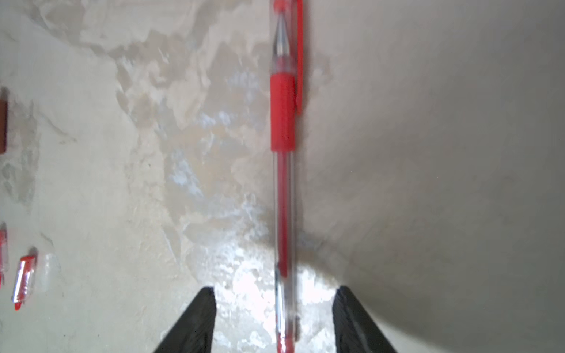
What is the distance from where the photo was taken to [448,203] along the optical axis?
0.09m

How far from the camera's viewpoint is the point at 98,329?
0.565 feet

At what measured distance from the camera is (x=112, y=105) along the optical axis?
148 millimetres

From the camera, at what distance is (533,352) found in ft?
0.29

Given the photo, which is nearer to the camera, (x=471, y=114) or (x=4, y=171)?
(x=471, y=114)

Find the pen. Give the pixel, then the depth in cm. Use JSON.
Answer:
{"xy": [284, 175], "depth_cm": 11.1}

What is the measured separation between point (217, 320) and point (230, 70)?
0.397 feet

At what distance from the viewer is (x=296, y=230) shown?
11.3 centimetres

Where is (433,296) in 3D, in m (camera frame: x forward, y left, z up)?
(0.097, -0.057, -0.042)

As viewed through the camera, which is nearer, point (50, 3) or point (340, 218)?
point (340, 218)

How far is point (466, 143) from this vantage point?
8.8cm

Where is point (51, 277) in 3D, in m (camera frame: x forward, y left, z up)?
(0.188, 0.179, -0.073)

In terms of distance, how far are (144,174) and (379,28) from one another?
13.9 centimetres

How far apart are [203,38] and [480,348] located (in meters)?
0.17

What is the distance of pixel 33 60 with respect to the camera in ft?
0.57

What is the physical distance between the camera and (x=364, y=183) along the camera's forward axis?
10.1 centimetres

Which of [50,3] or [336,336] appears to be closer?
[336,336]

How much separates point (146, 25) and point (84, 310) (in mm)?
186
